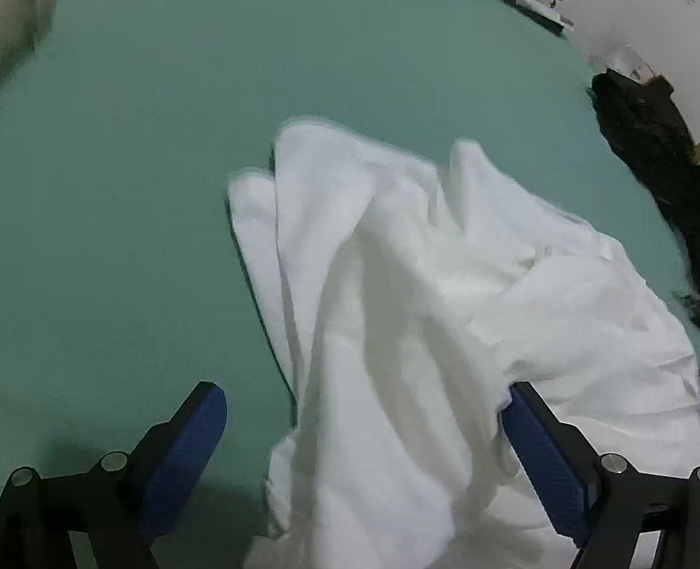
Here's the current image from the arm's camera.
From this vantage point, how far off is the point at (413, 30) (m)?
Approximately 0.368 m.
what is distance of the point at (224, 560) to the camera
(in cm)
Approximately 9.5 cm.
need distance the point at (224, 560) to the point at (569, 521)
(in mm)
Approximately 104 mm.
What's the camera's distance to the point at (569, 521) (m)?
Approximately 0.061 m.
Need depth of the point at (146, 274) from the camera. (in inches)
Approximately 5.2 in.
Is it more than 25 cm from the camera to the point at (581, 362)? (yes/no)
No.
